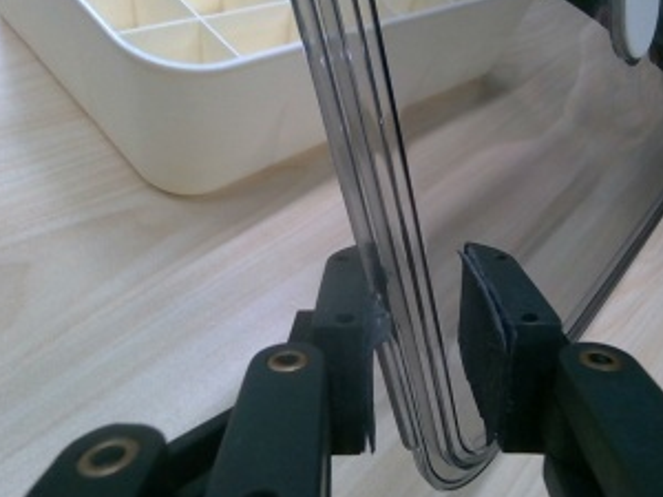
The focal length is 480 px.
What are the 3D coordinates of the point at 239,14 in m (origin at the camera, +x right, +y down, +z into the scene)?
(-0.046, -0.118, 0.245)

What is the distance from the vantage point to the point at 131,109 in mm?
193

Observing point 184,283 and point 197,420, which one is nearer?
point 197,420

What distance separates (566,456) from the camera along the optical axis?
0.068 metres

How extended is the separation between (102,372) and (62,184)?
0.092m

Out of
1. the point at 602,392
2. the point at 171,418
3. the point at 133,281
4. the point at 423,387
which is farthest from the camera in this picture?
the point at 133,281

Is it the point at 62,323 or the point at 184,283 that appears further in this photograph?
the point at 184,283

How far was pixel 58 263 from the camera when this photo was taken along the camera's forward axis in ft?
0.650

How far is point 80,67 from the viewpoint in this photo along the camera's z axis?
0.214 m

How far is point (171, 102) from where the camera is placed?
0.180m

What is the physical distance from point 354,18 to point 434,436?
0.079 metres

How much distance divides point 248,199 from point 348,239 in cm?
5.3

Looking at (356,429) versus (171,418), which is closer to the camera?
(356,429)

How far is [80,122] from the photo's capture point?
243mm

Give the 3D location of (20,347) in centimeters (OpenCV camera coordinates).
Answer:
(-10.9, 3.5, 17.7)

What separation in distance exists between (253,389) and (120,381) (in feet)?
0.439

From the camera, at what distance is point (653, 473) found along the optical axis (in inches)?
1.79

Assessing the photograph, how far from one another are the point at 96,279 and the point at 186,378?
0.183 feet

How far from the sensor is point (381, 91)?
0.076 metres

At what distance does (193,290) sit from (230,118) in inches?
2.86

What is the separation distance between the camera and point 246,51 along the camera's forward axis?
10.41 inches

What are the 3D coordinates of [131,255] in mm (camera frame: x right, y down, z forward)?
(-83, 3, 207)

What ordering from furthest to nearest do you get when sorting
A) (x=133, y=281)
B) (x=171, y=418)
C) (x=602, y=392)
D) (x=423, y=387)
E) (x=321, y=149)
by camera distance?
(x=321, y=149) > (x=133, y=281) > (x=171, y=418) > (x=423, y=387) > (x=602, y=392)
